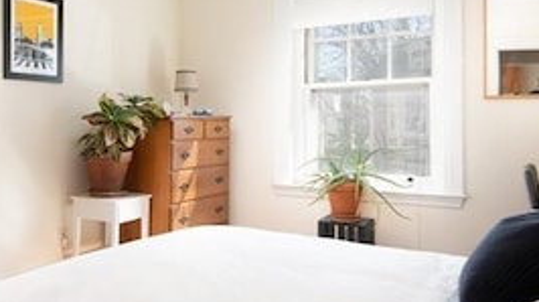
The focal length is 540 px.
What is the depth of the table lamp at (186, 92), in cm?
414.8
